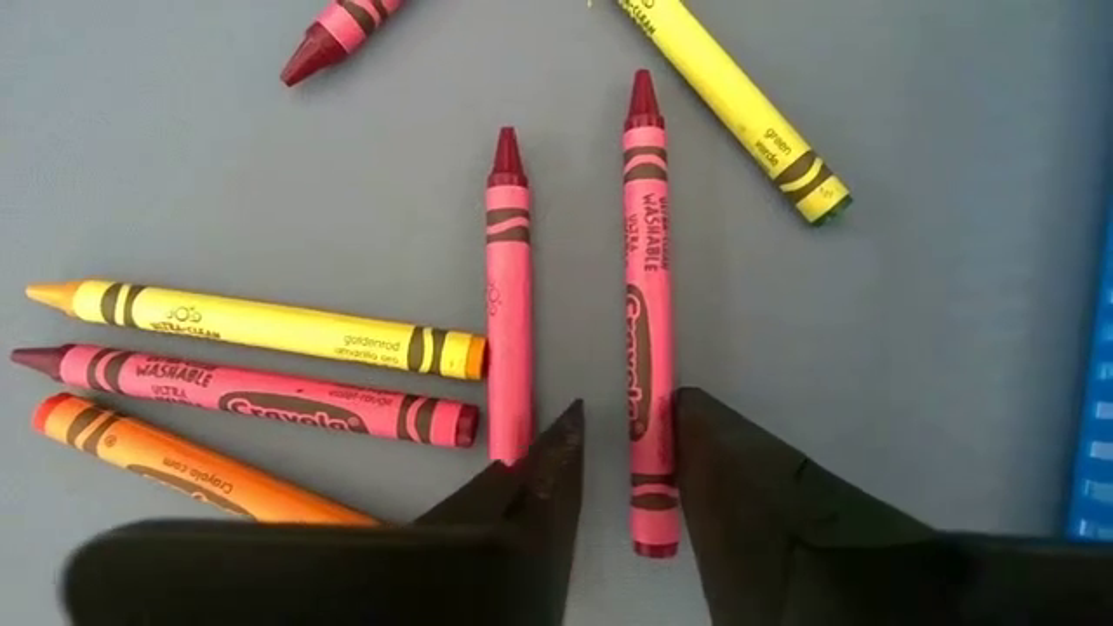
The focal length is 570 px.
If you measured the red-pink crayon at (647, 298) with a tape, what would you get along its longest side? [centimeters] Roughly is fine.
9 centimeters
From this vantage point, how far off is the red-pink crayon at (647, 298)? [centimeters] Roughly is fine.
10 centimeters
